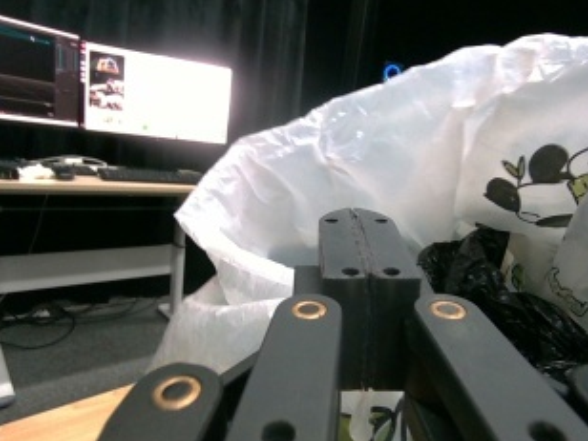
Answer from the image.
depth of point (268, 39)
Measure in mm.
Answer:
Point (268, 39) appears at a camera distance of 2361 mm.
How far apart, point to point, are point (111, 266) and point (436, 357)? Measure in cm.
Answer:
A straight line from point (111, 266) to point (436, 357) would be 198.1 cm long.
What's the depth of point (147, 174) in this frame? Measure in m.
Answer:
Seen from the camera, point (147, 174) lies at a depth of 1.657 m.
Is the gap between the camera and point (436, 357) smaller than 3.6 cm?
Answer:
no
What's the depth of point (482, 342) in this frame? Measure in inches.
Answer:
The range from the camera to point (482, 342) is 2.5 in.
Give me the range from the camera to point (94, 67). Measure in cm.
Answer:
In camera coordinates, point (94, 67) has a depth of 165.2 cm.
